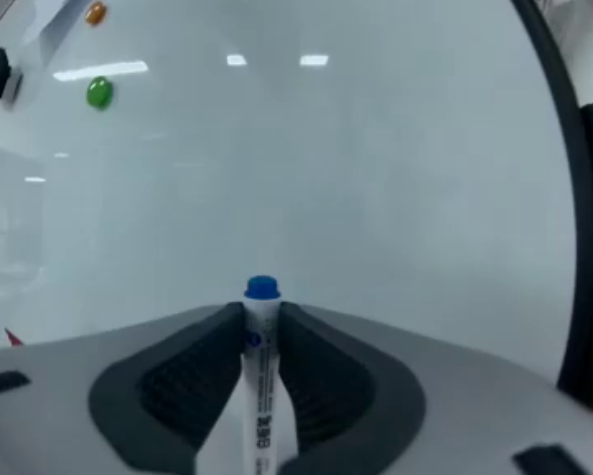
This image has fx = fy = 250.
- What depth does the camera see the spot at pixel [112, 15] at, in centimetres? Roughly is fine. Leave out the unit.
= 15
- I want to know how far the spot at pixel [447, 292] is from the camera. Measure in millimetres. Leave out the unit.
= 128
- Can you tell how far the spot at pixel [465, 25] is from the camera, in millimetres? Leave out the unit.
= 102
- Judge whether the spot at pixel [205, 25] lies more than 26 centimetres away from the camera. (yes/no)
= No.
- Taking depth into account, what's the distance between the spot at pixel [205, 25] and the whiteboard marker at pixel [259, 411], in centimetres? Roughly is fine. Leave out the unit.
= 25
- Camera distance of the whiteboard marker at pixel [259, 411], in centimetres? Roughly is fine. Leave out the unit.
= 12
